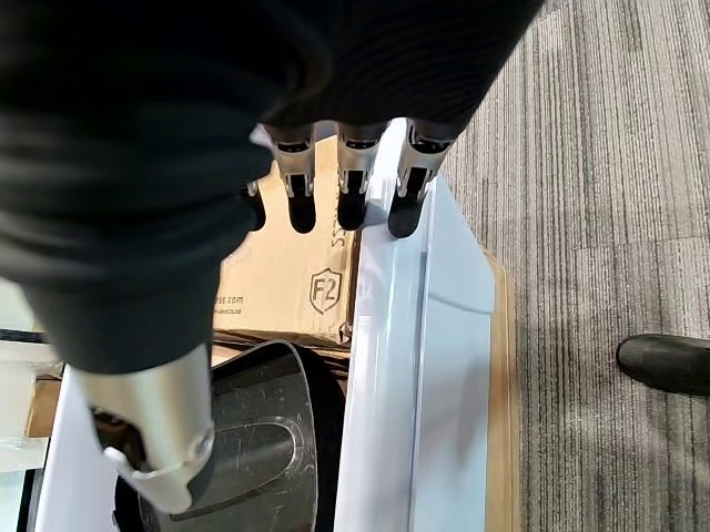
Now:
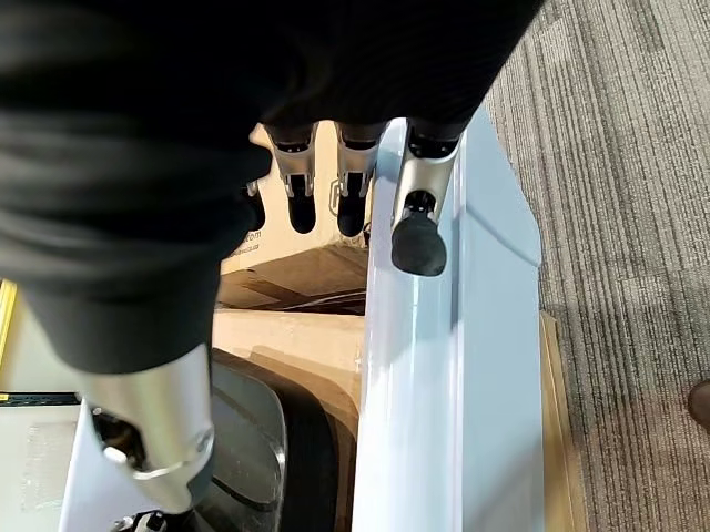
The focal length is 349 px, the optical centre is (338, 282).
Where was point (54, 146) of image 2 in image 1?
on the gripper
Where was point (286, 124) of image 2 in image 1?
on the gripper
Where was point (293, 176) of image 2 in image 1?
on the gripper
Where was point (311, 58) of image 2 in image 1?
on the gripper
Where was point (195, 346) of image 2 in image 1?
on the gripper
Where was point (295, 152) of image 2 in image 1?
on the gripper
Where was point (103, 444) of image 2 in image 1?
on the gripper
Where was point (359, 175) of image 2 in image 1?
on the gripper
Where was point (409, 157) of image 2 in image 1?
on the gripper
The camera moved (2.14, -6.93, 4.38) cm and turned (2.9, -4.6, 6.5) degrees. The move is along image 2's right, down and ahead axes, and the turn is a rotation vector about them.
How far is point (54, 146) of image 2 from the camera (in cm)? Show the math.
In image 1: it moves with the camera, so can't triangulate
Depth ≈ 4.2 cm
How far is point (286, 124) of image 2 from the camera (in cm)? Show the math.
In image 1: it moves with the camera, so can't triangulate
Depth ≈ 9.4 cm
